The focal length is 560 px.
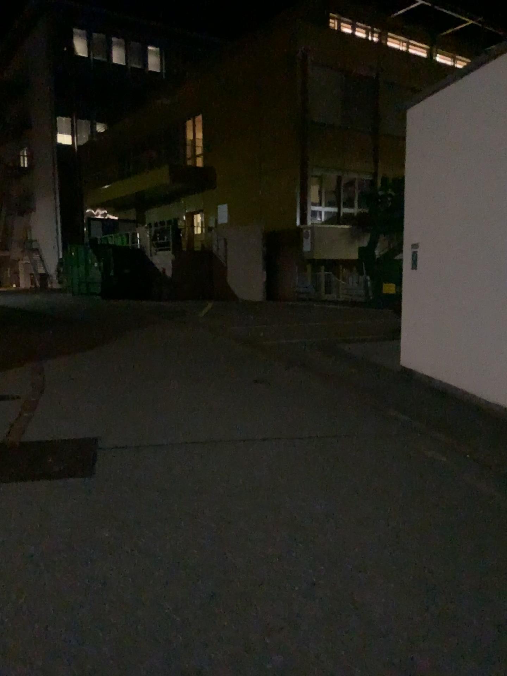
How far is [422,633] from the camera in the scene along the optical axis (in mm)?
2230

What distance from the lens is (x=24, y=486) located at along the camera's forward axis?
354 cm

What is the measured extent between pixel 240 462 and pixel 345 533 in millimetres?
1151

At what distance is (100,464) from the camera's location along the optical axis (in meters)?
3.88

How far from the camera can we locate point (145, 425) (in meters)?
4.72

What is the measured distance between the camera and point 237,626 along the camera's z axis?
7.36 feet

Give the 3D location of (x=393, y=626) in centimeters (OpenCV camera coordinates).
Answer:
(57, 120, 227)

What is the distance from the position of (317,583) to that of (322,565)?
0.53 feet

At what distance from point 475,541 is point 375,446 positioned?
1.43 m

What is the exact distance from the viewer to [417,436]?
4652 mm

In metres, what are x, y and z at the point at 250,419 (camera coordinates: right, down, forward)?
(-0.01, 0.79, 4.91)

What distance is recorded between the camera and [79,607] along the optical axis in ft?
7.64

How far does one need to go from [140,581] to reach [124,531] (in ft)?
1.61

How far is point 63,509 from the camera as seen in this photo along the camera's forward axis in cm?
321

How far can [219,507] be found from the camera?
329 cm

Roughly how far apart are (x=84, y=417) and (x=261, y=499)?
218 cm

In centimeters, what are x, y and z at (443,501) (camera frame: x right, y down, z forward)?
(119, 106, 346)
